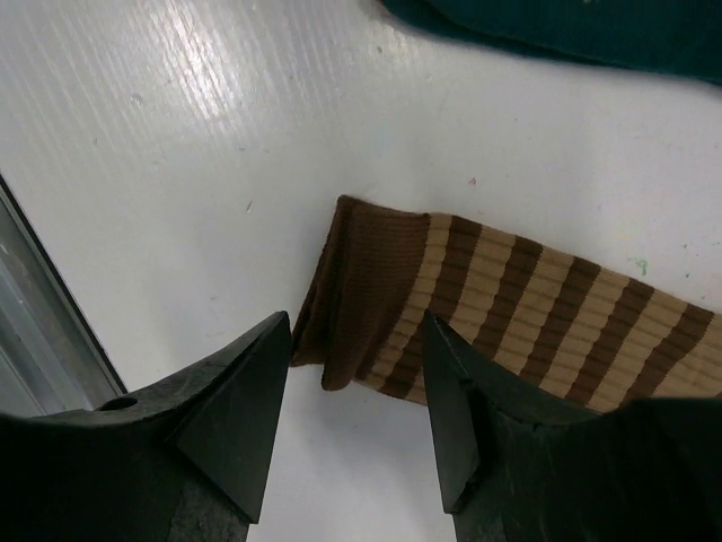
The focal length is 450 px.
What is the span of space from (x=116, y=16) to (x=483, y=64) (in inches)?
4.74

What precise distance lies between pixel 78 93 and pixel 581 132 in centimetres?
17.4

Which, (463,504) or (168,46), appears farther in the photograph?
(168,46)

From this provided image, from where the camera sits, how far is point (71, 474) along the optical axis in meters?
0.048

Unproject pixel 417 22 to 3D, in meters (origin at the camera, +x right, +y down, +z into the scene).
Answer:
(0.015, -0.078, 0.139)

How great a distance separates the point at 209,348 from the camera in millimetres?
178

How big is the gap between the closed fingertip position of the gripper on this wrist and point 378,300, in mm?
16

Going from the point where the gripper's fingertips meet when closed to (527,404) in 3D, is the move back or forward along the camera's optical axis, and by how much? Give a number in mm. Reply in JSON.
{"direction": "back", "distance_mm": 75}

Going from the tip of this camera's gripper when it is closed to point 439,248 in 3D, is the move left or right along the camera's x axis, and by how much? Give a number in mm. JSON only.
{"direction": "right", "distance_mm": 31}

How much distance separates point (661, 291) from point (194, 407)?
0.173m

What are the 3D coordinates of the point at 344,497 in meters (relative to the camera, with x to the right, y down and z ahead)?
(-0.012, 0.106, 0.205)

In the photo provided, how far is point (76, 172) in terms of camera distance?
15.4 centimetres

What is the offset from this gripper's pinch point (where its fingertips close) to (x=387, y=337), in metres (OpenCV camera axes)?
(0.012, 0.008, 0.023)

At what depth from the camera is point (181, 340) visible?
176mm

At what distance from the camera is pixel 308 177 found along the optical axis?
15.9 cm

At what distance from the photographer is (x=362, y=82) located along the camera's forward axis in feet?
0.492

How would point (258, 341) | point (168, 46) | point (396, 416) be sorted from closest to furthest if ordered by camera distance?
point (258, 341)
point (168, 46)
point (396, 416)

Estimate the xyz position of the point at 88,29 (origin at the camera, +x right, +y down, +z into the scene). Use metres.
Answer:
(-0.090, -0.076, 0.140)

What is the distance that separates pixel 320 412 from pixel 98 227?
11.3 centimetres

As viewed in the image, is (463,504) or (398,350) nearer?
(463,504)

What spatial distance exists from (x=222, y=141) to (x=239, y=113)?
11mm

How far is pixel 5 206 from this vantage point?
6.12 inches

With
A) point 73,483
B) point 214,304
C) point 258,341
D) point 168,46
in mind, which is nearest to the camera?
point 73,483

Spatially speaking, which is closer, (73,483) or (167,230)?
(73,483)

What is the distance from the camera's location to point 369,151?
157mm

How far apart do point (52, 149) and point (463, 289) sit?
15.3 centimetres

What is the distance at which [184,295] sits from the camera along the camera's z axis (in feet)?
0.558
